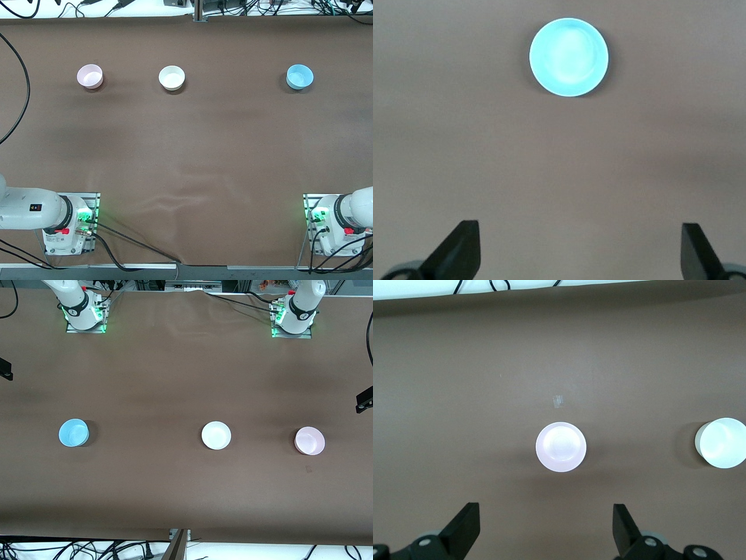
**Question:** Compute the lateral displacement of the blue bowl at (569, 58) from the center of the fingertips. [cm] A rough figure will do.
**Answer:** 5 to the left

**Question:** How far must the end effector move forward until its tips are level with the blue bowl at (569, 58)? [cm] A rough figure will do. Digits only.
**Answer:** 42

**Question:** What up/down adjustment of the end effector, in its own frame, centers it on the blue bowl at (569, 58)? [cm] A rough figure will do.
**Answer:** 9 up

